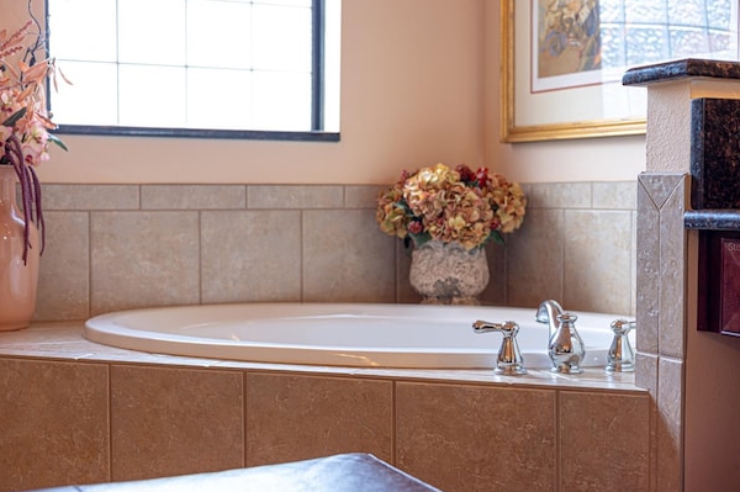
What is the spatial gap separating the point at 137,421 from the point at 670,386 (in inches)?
46.9

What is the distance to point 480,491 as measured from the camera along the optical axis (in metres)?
2.30

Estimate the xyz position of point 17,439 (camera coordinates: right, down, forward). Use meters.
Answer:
(-0.84, 0.46, 2.62)

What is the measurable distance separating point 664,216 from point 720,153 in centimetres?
17

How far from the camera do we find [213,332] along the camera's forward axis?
333cm

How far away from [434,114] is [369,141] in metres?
0.28

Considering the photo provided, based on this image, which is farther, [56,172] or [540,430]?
[56,172]

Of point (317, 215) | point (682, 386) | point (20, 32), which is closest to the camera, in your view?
point (682, 386)

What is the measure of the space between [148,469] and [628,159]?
5.52 ft

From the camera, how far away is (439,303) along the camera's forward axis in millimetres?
3621

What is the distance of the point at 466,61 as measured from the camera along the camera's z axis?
12.9ft

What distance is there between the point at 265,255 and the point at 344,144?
48cm

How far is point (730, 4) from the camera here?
288cm

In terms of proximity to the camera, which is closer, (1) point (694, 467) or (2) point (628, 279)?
(1) point (694, 467)

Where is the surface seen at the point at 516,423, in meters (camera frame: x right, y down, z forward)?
(0.30, 0.37, 2.27)

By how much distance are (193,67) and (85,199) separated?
24.4 inches

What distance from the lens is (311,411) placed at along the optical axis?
2.40m

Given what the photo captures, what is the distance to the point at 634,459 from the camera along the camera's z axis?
2.21m

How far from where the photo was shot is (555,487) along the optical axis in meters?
2.26

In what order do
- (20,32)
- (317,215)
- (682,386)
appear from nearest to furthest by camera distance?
1. (682,386)
2. (20,32)
3. (317,215)

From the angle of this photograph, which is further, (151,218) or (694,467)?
(151,218)

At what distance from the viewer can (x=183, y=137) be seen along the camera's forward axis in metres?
3.52

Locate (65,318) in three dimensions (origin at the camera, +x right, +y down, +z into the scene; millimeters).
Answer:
(-944, 226, 3405)
